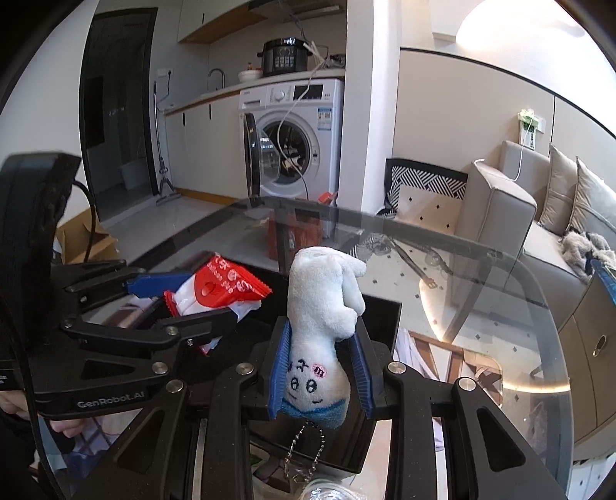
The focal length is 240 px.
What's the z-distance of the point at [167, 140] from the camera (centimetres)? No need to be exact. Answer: 167
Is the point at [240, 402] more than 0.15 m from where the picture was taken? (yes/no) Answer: No.
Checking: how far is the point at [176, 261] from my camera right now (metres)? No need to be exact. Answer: 0.33
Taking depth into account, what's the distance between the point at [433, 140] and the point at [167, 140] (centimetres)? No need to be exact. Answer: 225
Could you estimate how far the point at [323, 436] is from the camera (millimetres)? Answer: 143
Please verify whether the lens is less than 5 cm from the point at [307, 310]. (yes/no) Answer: No.
